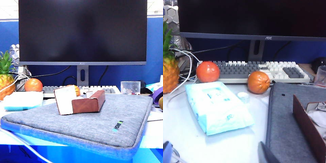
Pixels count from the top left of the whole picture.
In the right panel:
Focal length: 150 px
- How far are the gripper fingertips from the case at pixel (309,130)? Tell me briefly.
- From the fingertips, the distance to the case at pixel (309,130) comes to 10.9 inches.
